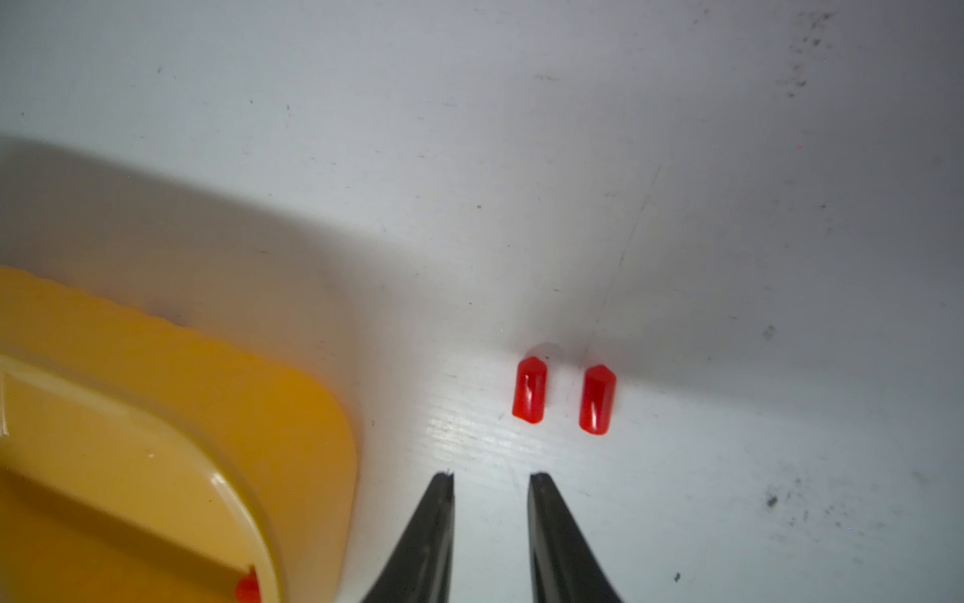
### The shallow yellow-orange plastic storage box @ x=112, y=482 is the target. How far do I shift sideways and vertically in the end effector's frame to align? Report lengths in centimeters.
Left: 19.8 cm; down: 7.3 cm.

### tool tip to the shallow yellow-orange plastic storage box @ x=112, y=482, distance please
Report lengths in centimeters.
21.8 cm.

